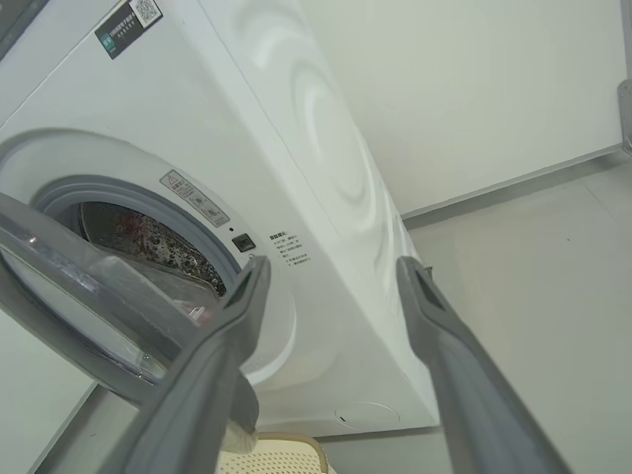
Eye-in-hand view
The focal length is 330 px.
Camera-wise, the spot at pixel (295, 48) or the spot at pixel (15, 18), which is closer?
The spot at pixel (15, 18).

farther from camera: the spot at pixel (522, 313) than the spot at pixel (452, 83)?
No.

Which one is more in the foreground, the spot at pixel (25, 434) or the spot at pixel (311, 444)?
The spot at pixel (311, 444).

Is the spot at pixel (178, 29) less than 35 cm out from the lens?
Yes.

For the log: distance between the spot at pixel (178, 29) and the spot at pixel (295, 48), in cm?
25.7 cm.

Estimate, in the real 3D scene, the distance from the spot at pixel (15, 18) to the spot at pixel (452, 83). Use cm.
76.6 cm.

Checking: how far is the spot at pixel (522, 313) from the spot at pixel (25, 434), in cm?
137.7 cm.

